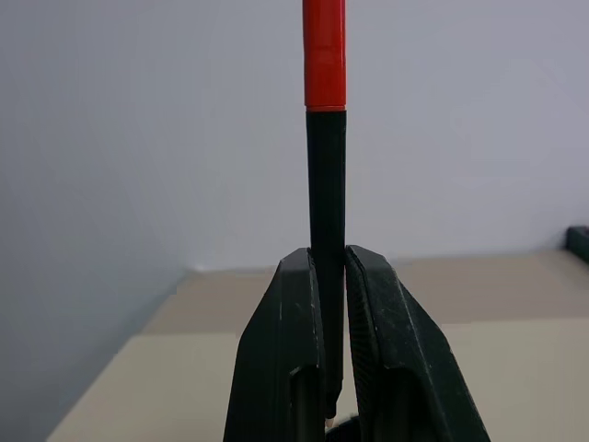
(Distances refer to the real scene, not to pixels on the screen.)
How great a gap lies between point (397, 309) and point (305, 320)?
1.8cm

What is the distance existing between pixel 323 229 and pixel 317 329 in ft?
0.116

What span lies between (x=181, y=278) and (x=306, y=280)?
59.9 cm

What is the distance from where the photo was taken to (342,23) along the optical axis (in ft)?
0.274

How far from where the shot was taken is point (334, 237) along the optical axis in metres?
0.097

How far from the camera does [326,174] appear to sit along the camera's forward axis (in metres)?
0.093

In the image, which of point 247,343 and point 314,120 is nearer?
point 247,343

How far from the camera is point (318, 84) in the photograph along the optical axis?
87 mm

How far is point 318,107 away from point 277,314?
5.0 cm

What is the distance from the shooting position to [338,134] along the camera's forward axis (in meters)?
0.090

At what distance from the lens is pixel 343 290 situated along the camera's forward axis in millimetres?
101

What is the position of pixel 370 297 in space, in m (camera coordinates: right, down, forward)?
(0.015, 0.015, 0.072)

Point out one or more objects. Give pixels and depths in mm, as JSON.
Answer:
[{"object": "marker", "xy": [324, 184], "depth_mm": 93}]

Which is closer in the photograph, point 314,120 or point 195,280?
point 314,120

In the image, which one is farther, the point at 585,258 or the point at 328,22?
the point at 585,258

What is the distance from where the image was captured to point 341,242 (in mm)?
98

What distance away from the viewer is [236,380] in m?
0.059

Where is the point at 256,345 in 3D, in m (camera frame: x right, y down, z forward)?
(-0.007, 0.022, 0.064)
